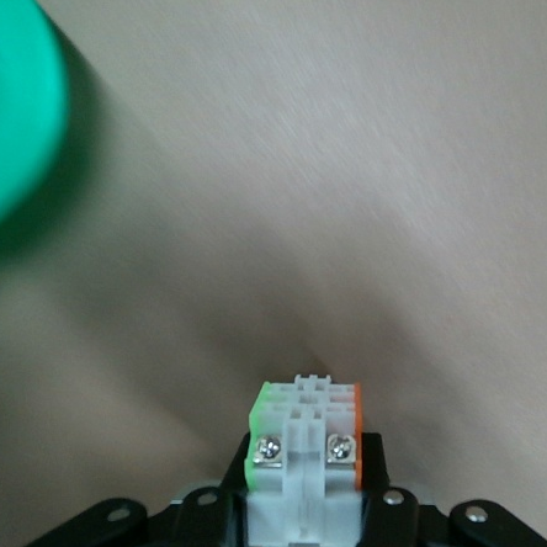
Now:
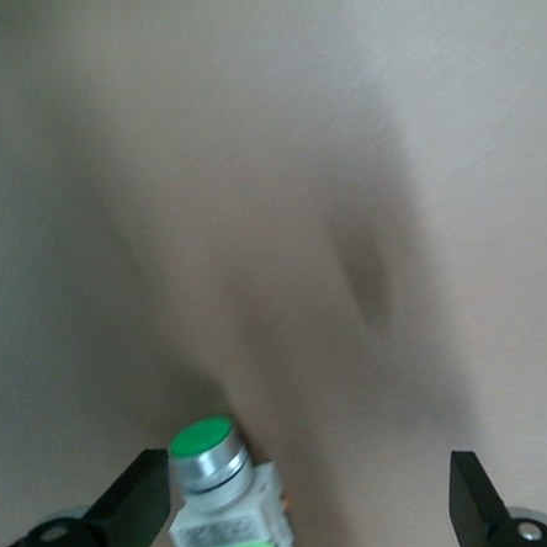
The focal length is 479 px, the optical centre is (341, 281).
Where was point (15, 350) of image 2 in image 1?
out of view
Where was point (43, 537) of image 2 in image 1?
on the gripper
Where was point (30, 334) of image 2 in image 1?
out of view
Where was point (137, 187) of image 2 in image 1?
out of view
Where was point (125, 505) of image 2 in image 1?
on the gripper
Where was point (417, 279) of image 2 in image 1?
out of view
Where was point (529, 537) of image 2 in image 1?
on the gripper
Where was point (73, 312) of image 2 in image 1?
out of view
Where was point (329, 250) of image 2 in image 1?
out of view
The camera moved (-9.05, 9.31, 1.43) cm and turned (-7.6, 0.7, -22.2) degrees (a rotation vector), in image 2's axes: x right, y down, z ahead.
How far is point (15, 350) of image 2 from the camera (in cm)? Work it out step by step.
In image 1: out of view, so can't triangulate
Depth by eye: about 20.2 cm
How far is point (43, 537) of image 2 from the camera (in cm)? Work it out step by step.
In image 1: it moves with the camera, so can't triangulate
Depth by eye: about 10.1 cm
